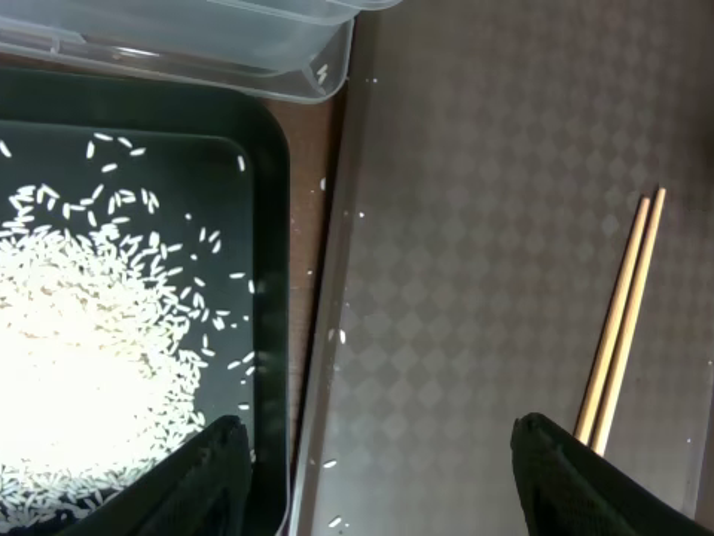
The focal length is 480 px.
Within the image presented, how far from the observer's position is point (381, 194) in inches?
9.59

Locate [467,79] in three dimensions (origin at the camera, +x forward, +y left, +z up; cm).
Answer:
(25.6, -5.9, 10.1)

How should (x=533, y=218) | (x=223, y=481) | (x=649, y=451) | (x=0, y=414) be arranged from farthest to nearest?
1. (x=649, y=451)
2. (x=533, y=218)
3. (x=0, y=414)
4. (x=223, y=481)

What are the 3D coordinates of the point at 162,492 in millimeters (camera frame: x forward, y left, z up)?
(67, 27, -31)

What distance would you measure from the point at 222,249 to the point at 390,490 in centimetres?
15.1

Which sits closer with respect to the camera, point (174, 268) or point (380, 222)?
point (174, 268)

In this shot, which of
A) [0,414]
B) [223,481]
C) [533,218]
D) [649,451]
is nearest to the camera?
[223,481]

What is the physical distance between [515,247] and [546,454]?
0.208m

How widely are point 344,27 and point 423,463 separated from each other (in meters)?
0.227

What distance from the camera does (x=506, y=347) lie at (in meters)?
0.270

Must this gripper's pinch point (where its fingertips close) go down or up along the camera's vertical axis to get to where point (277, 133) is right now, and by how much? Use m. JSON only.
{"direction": "up", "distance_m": 0.091}

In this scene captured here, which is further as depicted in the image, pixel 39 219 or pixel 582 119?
pixel 582 119

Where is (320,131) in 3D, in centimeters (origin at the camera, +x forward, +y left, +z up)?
(23.6, 1.7, 6.6)

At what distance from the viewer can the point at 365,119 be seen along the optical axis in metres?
0.240

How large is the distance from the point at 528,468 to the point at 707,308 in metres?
0.313

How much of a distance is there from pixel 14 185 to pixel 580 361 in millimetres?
300

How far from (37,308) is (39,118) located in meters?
0.077

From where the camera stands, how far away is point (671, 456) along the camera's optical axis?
1.023ft

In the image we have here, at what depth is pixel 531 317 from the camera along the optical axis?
0.900ft

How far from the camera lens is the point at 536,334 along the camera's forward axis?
276mm

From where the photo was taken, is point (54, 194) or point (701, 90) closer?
point (54, 194)

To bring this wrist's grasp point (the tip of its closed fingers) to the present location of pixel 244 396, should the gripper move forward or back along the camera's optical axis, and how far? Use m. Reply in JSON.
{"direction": "forward", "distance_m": 0.133}

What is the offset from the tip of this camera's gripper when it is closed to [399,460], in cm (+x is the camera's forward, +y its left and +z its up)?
(15.8, -1.9, -6.8)

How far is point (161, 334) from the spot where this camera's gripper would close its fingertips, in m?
0.150

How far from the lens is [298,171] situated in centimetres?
23.3

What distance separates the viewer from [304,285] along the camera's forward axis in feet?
0.778

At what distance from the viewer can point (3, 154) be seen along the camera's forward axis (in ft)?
0.641
